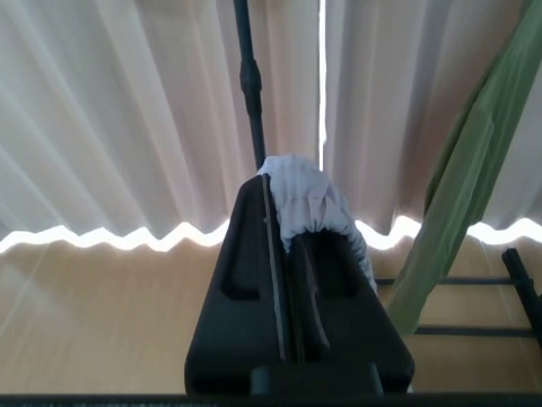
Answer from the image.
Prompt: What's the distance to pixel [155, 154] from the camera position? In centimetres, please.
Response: 111.4 centimetres.

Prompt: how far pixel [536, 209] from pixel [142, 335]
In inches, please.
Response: 52.7 inches.

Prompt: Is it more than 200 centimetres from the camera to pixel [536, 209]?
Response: No.

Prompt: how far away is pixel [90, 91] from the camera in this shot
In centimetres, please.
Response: 91.6 centimetres.

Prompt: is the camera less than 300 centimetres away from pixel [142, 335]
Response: Yes.

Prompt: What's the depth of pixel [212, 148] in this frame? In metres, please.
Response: 1.083 metres.

